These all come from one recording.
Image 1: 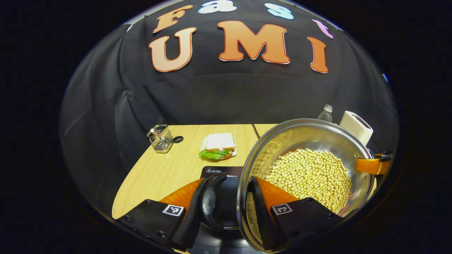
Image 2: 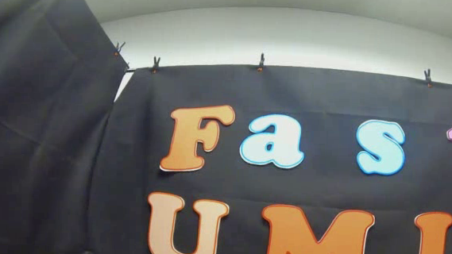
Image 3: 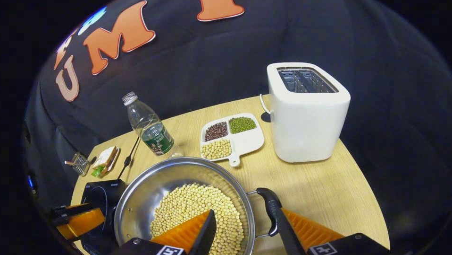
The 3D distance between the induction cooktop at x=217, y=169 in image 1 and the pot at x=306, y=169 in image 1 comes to 231 millimetres.
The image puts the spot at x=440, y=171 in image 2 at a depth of 564 millimetres.
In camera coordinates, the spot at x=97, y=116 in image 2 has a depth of 956 millimetres.
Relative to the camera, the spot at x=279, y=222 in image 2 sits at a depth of 622 millimetres.
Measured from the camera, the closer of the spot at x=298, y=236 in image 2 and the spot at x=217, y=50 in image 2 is the spot at x=298, y=236 in image 2.
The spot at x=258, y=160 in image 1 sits 154 millimetres from the camera.
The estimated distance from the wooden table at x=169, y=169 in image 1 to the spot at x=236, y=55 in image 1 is 613 millimetres.
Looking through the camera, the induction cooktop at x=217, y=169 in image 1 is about 299 millimetres away.
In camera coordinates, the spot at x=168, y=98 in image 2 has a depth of 903 millimetres.
